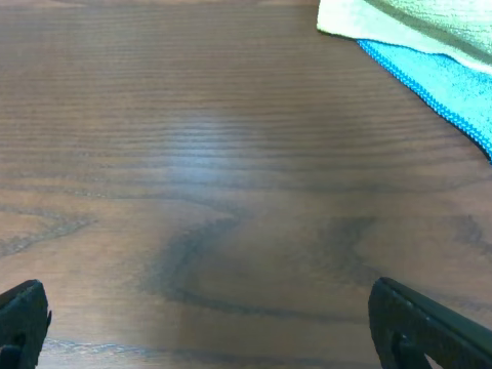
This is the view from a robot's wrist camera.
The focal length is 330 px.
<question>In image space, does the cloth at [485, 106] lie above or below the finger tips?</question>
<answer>above</answer>
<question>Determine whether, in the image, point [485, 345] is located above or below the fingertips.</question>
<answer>below</answer>
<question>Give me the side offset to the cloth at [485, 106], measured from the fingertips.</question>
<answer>right 18.3 cm</answer>
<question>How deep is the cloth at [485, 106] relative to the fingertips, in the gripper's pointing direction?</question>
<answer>14.6 cm</answer>
